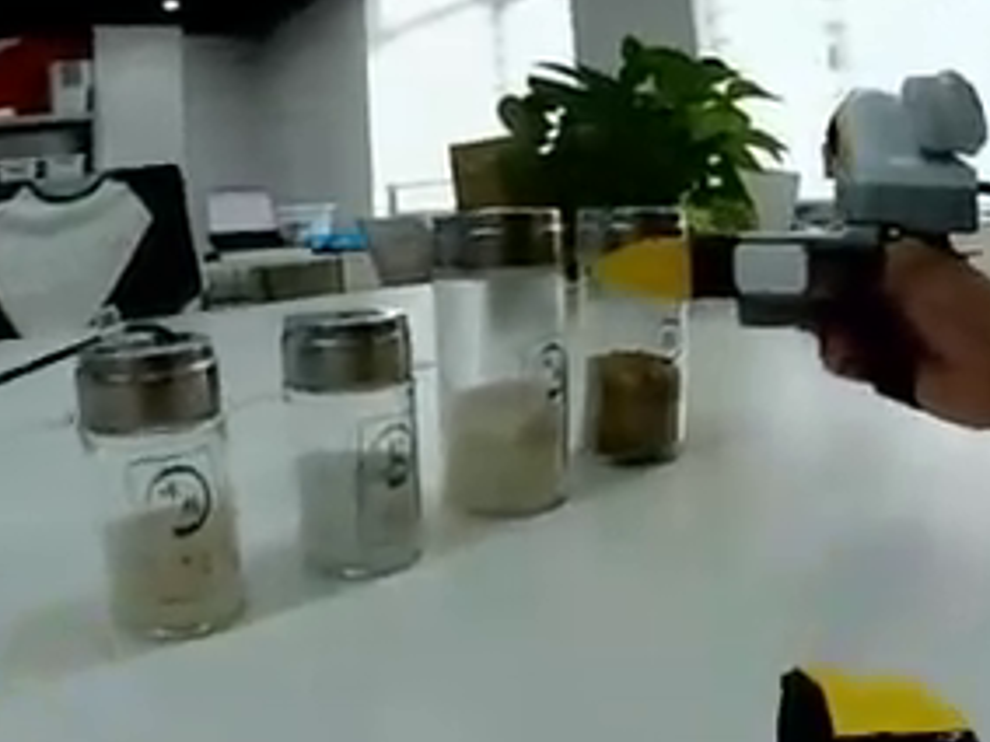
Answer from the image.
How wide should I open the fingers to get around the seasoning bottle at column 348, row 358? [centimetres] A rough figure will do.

For the seasoning bottle at column 348, row 358, the width is 4 cm.

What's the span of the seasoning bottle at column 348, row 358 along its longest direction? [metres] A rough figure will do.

Lengthwise, the seasoning bottle at column 348, row 358 comes in at around 0.09 m.

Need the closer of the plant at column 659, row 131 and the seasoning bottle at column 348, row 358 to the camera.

Comparing the plant at column 659, row 131 and the seasoning bottle at column 348, row 358, the smaller distance from the camera belongs to the seasoning bottle.

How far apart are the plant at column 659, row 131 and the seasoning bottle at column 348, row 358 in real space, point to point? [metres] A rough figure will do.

The direct distance between the plant at column 659, row 131 and the seasoning bottle at column 348, row 358 works out to 0.77 m.

